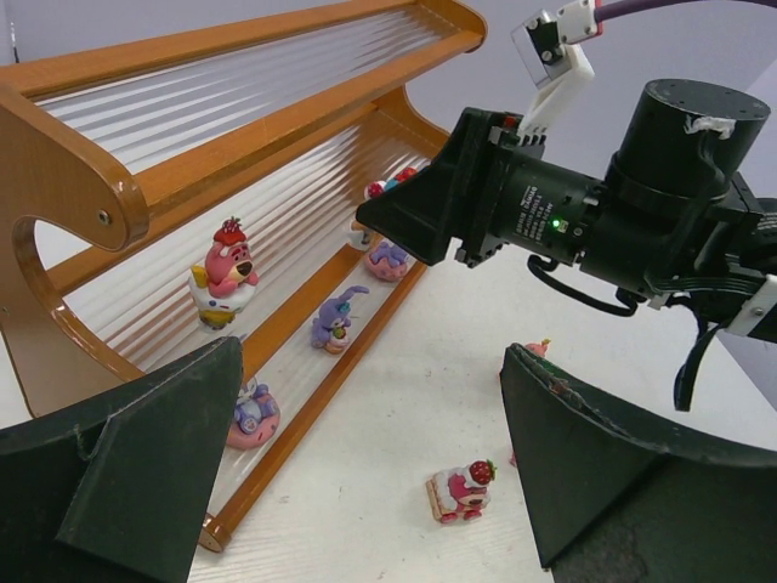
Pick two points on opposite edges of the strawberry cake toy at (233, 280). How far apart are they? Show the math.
Real span ≈ 3.5 cm
Opposite edges: (205, 260), (252, 293)
Span in the image = sqrt((252 - 205)^2 + (293 - 260)^2) = 57 px
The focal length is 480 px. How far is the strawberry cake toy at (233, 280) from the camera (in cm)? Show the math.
Depth = focal length * real span / span in the image = 480 * 3.5 / 57 = 29.5 cm
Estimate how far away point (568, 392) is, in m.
0.099
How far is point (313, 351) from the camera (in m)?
0.530
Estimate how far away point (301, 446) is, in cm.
45.5
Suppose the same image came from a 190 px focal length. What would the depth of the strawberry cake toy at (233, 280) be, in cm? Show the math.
Depth = focal length * real span / span in the image = 190 * 3.5 / 57 = 11.7 cm
